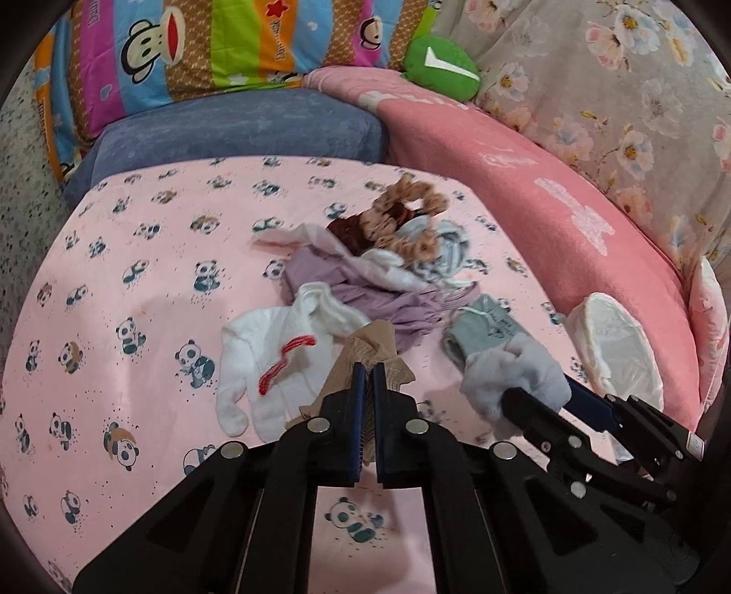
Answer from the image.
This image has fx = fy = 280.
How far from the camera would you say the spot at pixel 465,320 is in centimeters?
24.2 cm
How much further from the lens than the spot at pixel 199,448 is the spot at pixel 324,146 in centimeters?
42.8 cm
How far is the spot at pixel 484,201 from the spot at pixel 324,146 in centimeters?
36.8 cm
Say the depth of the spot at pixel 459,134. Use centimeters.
52.1 cm
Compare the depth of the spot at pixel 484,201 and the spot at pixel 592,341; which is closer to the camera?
the spot at pixel 592,341
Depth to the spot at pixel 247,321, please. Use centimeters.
18.5 cm
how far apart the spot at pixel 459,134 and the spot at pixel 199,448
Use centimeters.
67.0 cm
